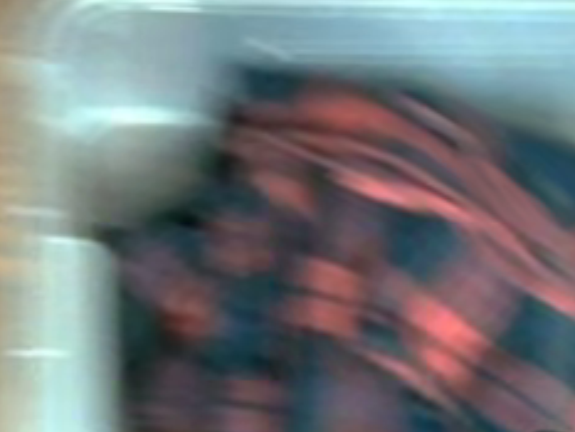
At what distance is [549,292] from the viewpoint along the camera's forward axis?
1.169ft

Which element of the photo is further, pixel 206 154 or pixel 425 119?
pixel 206 154

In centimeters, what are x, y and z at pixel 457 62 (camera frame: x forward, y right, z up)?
(40.0, 7.7, 7.2)

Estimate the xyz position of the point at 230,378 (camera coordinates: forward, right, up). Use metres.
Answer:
(0.343, -0.025, -0.069)

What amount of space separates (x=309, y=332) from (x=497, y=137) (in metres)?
0.121

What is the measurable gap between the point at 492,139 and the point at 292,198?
92 millimetres

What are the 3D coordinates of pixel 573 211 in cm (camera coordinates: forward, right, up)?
(37.3, 11.8, 0.3)

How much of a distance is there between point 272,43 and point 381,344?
13.4 cm

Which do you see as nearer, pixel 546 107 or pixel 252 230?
pixel 252 230

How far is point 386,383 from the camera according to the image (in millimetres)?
333

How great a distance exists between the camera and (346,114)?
0.349 meters

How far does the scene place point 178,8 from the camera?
12.13 inches

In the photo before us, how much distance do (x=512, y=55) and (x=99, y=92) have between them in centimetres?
19.8

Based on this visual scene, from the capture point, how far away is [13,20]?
1.393 feet

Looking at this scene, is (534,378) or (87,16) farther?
(534,378)

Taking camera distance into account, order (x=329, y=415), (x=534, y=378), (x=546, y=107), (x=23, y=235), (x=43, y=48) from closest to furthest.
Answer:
(x=43, y=48) < (x=329, y=415) < (x=534, y=378) < (x=23, y=235) < (x=546, y=107)

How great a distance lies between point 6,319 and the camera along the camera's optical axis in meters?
0.401

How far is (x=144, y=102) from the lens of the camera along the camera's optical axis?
413mm

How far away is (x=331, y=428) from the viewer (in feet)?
1.074

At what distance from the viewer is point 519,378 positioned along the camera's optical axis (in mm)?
349

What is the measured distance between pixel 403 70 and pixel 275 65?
0.209 ft

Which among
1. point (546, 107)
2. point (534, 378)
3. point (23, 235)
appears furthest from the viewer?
point (546, 107)

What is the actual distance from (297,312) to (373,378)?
3.9 centimetres
